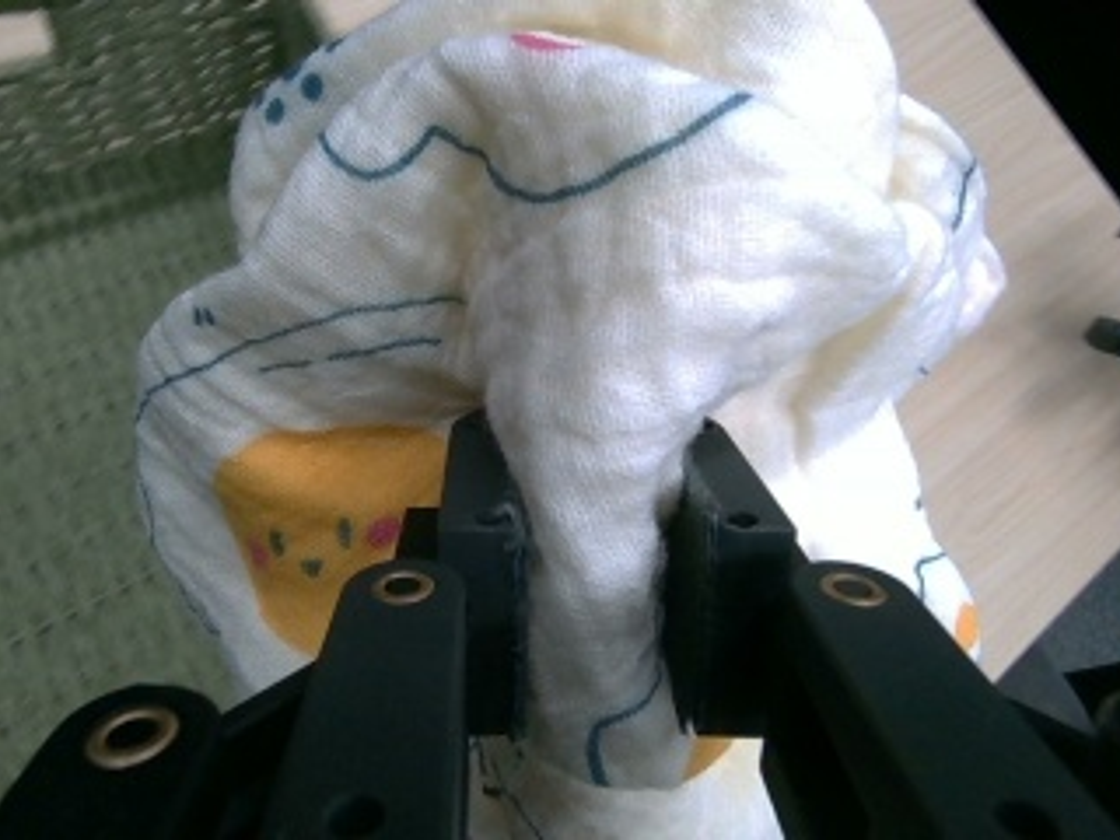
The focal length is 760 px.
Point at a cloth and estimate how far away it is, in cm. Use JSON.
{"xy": [610, 211], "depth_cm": 7.7}
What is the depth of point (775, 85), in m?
0.09
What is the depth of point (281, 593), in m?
0.12
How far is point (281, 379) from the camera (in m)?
0.10
